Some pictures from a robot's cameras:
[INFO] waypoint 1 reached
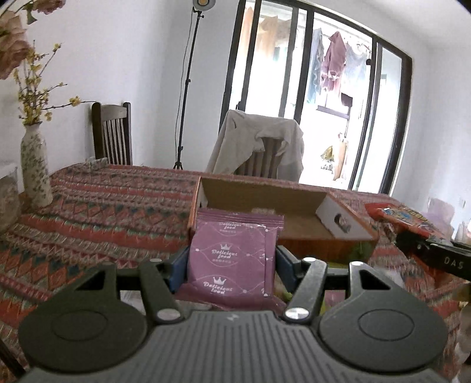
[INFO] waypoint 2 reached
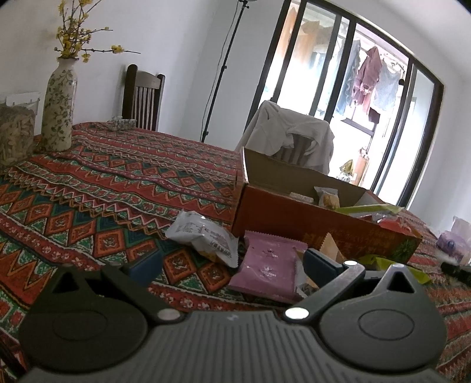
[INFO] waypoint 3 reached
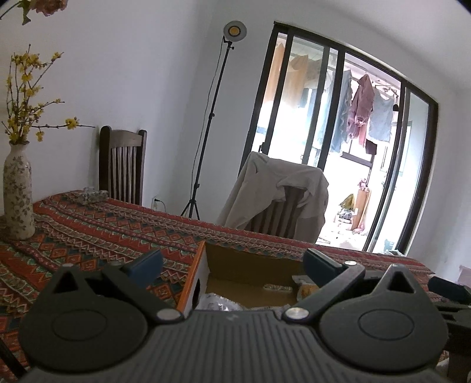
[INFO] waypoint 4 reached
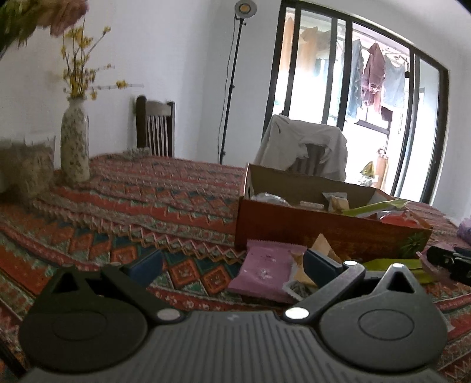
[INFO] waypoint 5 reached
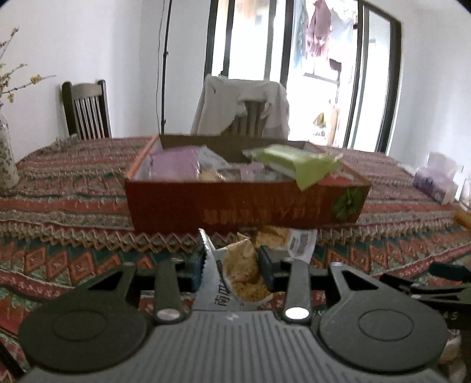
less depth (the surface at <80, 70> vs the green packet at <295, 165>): The green packet at <295, 165>.
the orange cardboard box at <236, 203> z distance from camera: 25 centimeters.
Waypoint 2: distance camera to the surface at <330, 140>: 118 centimeters.
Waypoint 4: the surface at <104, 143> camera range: 66 centimeters.
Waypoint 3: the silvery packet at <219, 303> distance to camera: 26 centimeters.
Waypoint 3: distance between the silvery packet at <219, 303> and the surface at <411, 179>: 301 centimeters.
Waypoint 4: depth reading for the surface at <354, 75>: 213 centimeters.
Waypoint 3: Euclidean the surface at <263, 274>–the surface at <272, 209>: 84 centimeters.
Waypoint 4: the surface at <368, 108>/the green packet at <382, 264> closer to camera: The green packet at <382, 264>.
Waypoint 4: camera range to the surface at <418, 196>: 213 centimeters.
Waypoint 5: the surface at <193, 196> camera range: 24 centimeters.
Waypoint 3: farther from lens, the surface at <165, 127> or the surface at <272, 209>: The surface at <165, 127>.
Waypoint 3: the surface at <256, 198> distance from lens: 119 centimeters.
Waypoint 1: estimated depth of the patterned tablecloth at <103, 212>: 41 centimeters.
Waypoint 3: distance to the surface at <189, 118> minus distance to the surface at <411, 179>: -36 centimeters.
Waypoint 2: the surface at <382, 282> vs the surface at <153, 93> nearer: The surface at <382, 282>.
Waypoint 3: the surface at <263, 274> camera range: 40 centimeters.
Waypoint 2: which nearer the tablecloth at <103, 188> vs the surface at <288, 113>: The tablecloth at <103, 188>.
